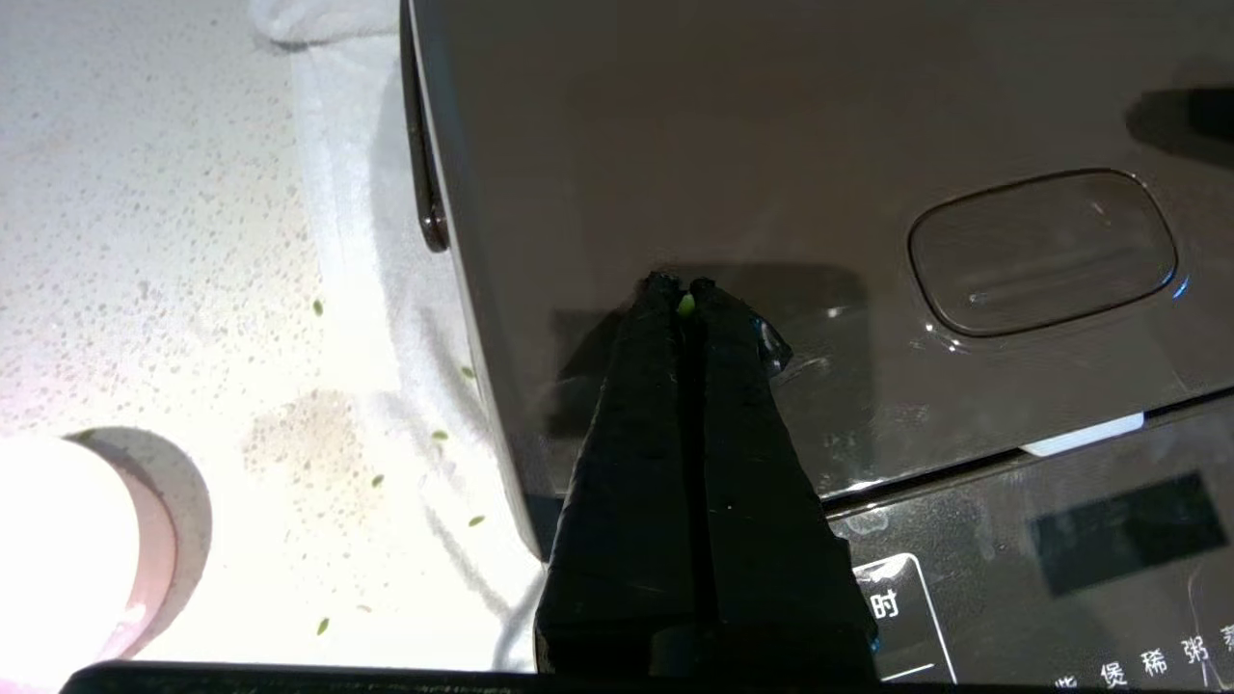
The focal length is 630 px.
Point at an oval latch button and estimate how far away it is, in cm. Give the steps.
Pixel: (1041, 250)
Endpoints: (916, 283), (1165, 220)
Span in the image = √((1165 − 916)² + (283 − 220)²) = 257 px
Real span ≈ 6.3 cm
Distance = focal length × real span / span in the image = 630 × 6.3 / 257 = 15.4 cm
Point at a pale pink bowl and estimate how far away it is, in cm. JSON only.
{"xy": [86, 559], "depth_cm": 31.1}
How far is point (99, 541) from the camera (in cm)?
31.3
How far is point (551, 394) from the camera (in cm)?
17.0
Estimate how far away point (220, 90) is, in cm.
40.7
